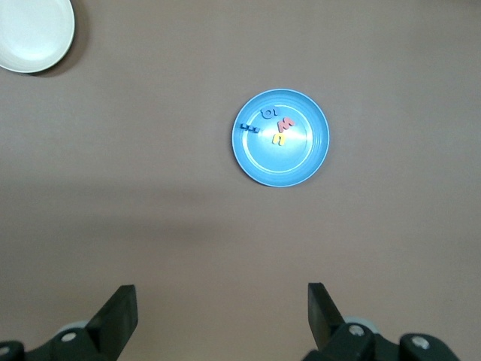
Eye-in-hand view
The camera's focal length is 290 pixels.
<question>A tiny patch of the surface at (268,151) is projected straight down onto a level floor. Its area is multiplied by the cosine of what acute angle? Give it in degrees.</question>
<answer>1 degree</answer>
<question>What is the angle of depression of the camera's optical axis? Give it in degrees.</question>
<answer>85 degrees</answer>
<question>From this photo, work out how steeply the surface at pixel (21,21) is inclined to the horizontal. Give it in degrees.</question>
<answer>1 degree</answer>
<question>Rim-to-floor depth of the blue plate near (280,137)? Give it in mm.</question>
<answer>18 mm</answer>
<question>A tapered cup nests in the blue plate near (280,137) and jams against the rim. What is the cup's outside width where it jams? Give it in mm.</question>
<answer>185 mm</answer>
